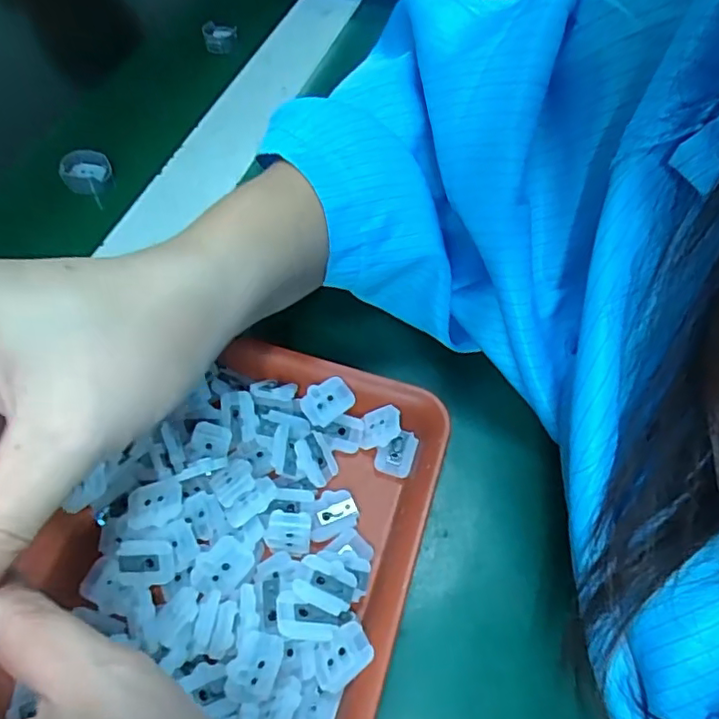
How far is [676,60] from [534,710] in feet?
0.70

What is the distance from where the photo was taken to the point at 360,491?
244mm

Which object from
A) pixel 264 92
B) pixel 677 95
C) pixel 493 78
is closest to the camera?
pixel 677 95

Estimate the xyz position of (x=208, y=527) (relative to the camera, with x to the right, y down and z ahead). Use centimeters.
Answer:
(-5.8, 6.5, 22.5)

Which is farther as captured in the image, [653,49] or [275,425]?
[275,425]

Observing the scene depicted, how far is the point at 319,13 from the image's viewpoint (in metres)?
0.48

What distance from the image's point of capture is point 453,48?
0.753 feet

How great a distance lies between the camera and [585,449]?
186 millimetres

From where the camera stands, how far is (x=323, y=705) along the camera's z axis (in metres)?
0.20

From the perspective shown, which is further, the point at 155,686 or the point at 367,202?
the point at 367,202

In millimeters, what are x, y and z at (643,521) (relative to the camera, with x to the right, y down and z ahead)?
(89, 51, 182)

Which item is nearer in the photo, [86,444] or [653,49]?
[86,444]

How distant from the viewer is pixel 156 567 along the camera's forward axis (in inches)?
8.31

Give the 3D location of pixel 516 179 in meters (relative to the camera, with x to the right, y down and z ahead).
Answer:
(0.058, -0.067, 0.216)

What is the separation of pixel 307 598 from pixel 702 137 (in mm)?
187

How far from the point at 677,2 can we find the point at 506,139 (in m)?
0.07

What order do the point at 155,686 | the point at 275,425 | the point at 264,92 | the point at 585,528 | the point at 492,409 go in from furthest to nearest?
the point at 264,92 → the point at 492,409 → the point at 275,425 → the point at 585,528 → the point at 155,686

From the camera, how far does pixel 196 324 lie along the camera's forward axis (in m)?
0.17

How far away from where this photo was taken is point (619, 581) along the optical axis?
0.18 meters

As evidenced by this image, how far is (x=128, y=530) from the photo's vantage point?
0.22 meters

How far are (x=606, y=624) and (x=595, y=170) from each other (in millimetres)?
165

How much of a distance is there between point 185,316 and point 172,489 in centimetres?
8.6

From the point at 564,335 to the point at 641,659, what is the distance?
134 mm
